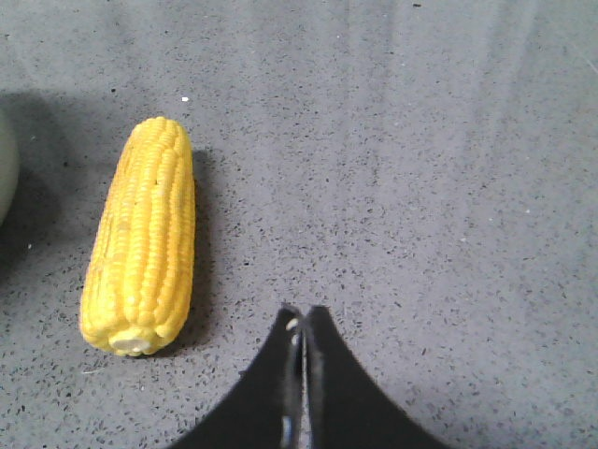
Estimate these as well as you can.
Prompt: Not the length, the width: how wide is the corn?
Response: 5.1 cm

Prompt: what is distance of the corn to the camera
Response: 23.0 cm

